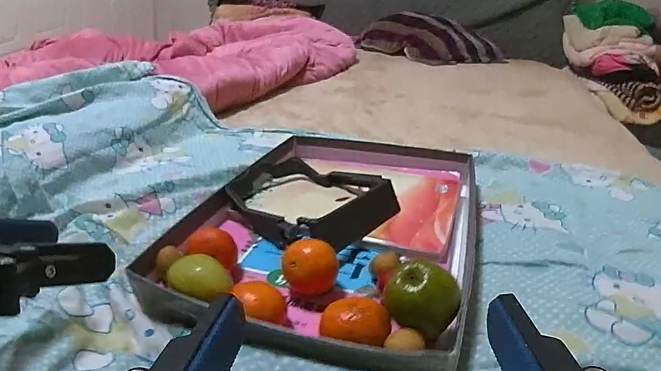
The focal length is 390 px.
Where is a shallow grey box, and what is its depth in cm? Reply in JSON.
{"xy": [308, 348], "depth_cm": 19.7}
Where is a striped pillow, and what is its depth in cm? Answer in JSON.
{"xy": [431, 37], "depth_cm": 143.5}
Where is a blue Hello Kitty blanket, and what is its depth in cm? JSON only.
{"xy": [597, 301], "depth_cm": 24.3}
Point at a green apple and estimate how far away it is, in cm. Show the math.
Position in the image: (422, 297)
Edge pixels: (391, 275), (454, 319)
Apparent size = √((454 - 391)² + (319 - 275)²) = 77 px
True size ≈ 4.4 cm
Distance = focal length · true size / apparent size = 390 · 4.4 / 77 = 22.3 cm
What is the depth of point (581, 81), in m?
1.340
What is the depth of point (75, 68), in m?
0.662
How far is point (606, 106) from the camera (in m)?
1.250
